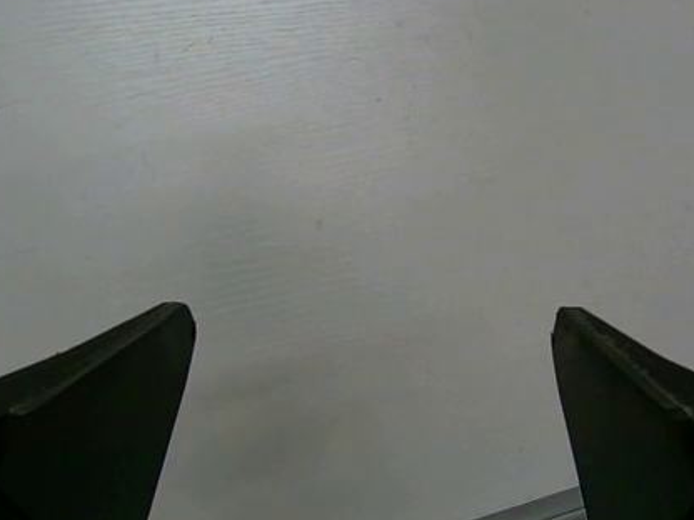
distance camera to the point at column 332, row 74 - 35.8 centimeters
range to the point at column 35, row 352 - 35.3 centimeters
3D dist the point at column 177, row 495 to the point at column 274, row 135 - 20.8 centimeters
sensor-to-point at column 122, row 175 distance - 34.8 centimeters
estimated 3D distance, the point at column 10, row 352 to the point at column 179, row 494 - 11.8 centimeters
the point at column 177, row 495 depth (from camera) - 37.5 centimeters
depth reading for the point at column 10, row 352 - 35.1 centimeters
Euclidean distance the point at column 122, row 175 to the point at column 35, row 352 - 10.3 centimeters
